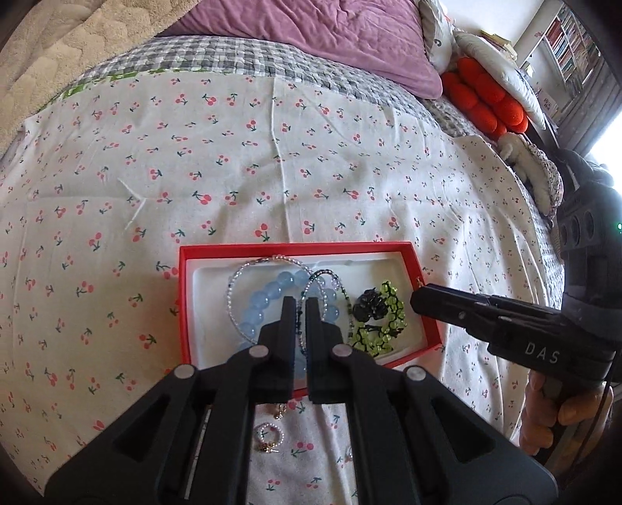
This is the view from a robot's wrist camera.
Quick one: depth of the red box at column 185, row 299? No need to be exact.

About 12 cm.

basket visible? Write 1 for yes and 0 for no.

0

